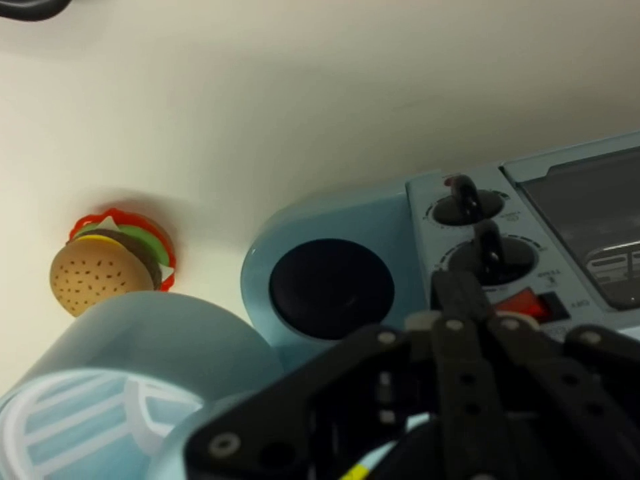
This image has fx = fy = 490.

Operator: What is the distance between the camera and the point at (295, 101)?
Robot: ~12.6 inches.
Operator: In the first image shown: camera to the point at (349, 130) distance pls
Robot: ~12.8 inches.
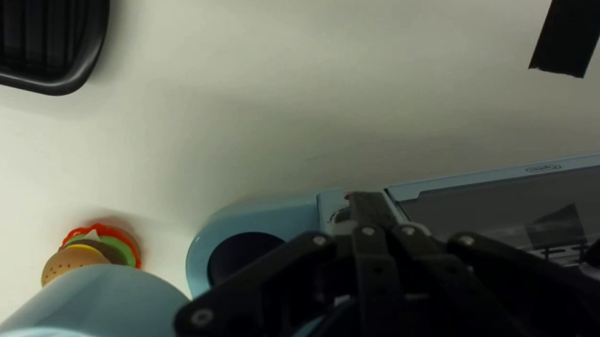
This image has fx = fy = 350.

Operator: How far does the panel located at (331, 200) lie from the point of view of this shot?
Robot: ~11.7 inches.
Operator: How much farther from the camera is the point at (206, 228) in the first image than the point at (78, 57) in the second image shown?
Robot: 3.4 inches.
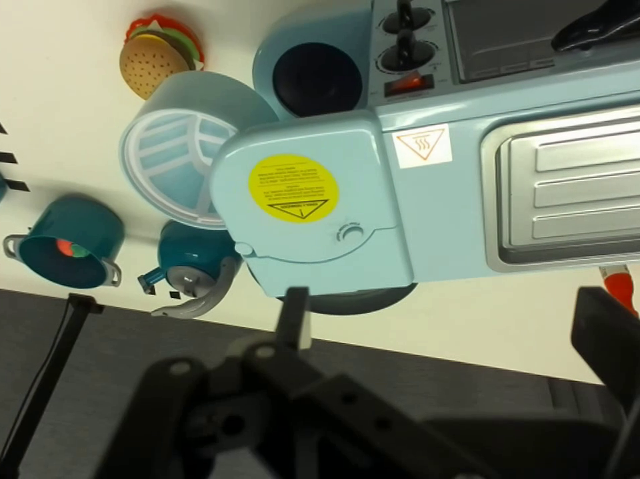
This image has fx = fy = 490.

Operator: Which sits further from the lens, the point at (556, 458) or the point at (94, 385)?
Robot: The point at (94, 385).
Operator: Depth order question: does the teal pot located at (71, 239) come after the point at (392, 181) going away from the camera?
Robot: Yes.
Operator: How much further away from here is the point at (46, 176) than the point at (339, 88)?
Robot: ~7.9 inches.
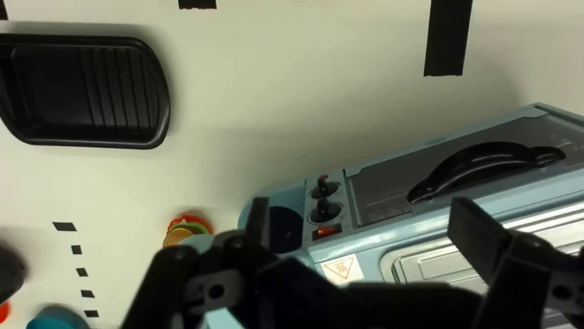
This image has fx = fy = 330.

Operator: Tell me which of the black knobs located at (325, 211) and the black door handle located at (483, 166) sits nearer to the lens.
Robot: The black door handle.
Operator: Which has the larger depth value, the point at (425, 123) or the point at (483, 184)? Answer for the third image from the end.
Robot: The point at (425, 123).
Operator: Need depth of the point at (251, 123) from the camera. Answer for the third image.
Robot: ~13.4 inches.
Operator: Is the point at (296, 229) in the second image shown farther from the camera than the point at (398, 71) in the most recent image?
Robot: No.
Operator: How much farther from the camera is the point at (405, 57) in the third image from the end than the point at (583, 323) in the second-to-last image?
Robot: 6.0 inches.
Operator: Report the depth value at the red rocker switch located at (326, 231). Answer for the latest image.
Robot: ~13.6 inches.
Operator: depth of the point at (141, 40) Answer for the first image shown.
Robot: ~12.2 inches.
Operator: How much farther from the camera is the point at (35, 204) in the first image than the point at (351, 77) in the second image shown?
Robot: 2.6 inches.
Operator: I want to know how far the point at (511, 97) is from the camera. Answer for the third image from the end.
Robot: ~12.3 inches.
